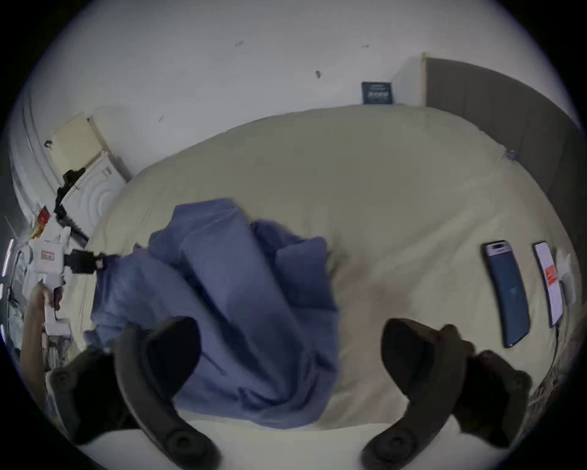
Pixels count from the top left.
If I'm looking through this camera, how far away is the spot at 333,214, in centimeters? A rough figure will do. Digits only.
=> 23
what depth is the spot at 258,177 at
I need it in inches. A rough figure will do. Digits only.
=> 13
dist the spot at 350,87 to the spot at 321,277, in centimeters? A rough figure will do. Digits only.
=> 98
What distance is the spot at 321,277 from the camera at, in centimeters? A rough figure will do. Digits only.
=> 18
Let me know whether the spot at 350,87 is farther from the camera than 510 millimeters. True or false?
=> true
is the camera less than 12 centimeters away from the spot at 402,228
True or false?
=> false
